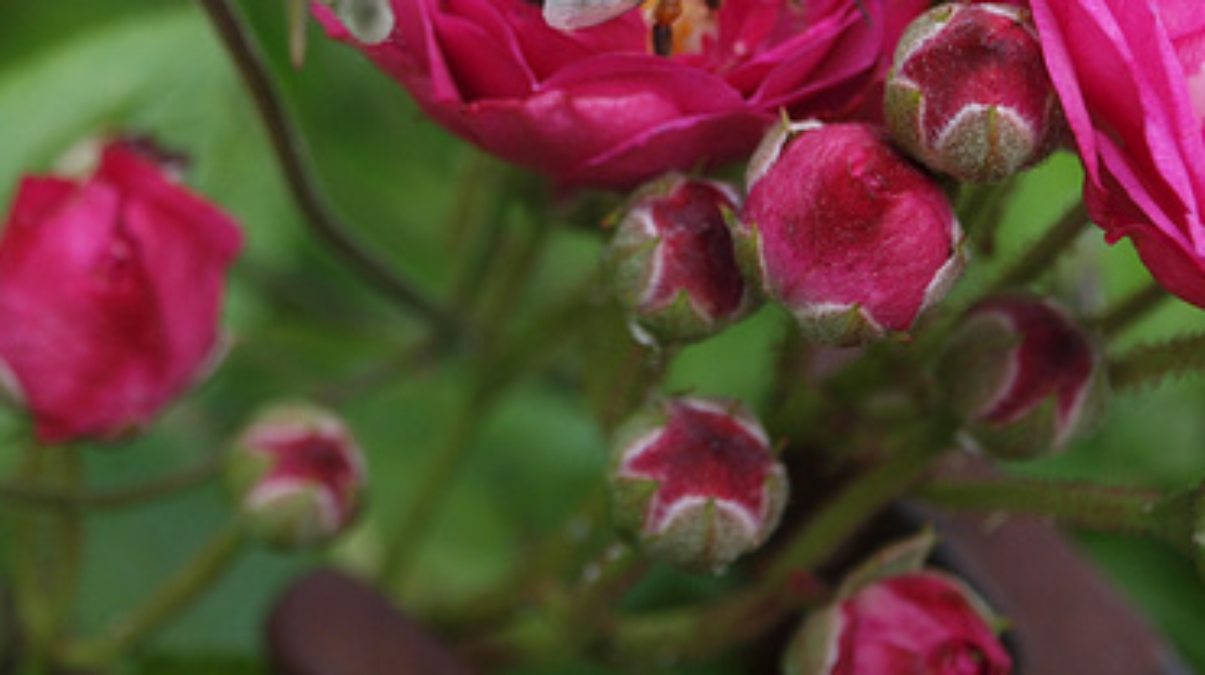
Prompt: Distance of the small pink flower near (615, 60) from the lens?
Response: 12.9 centimeters

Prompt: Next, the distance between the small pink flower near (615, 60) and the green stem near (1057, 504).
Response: 3.0 centimeters

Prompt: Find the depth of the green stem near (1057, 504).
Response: 13.8 centimeters

